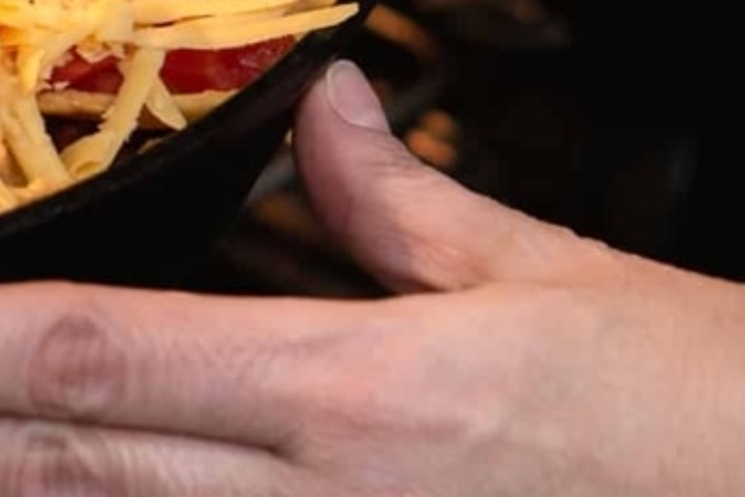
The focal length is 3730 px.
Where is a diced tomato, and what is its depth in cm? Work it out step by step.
Location: (221, 65)
Edges: (161, 78), (292, 46)
Apparent size = √((292 - 161)² + (78 - 46)²) = 135 px
Real size ≈ 2.2 cm
Distance from the camera = focal length · real size / apparent size = 3730 · 2.2 / 135 = 60.8 cm
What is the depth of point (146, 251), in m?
0.576
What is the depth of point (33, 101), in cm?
58.1
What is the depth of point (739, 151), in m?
0.933
